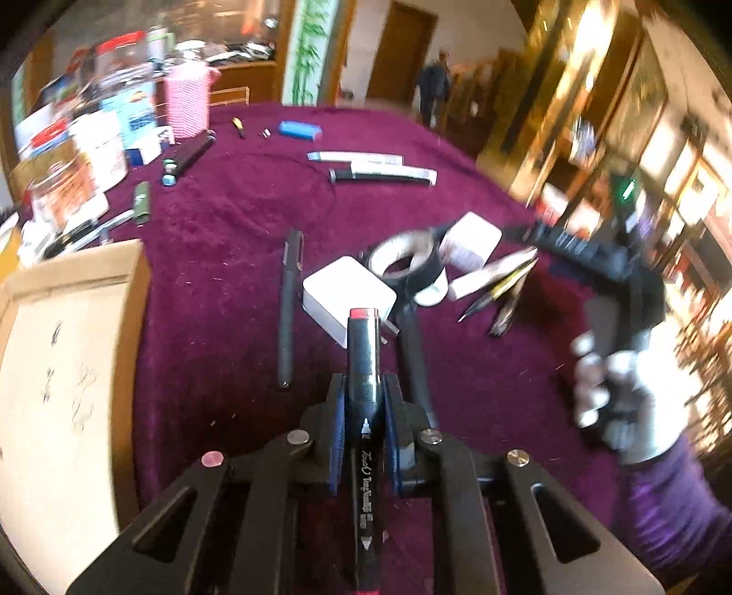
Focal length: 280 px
Which one is farther, camera-wise: the long black pen at x=291, y=311 or the red cap at x=364, y=348?
Answer: long black pen
Which one is farther, camera-wise: the spot at pixel x=252, y=137 or the white charger block at x=348, y=295?
Answer: spot at pixel x=252, y=137
Which one is farther, camera-wise: the spot at pixel x=449, y=208 or the spot at pixel x=504, y=105?
Answer: spot at pixel x=504, y=105
Which one is farther, camera-wise: the spot at pixel x=305, y=260 or the spot at pixel x=260, y=111?
Answer: spot at pixel x=260, y=111
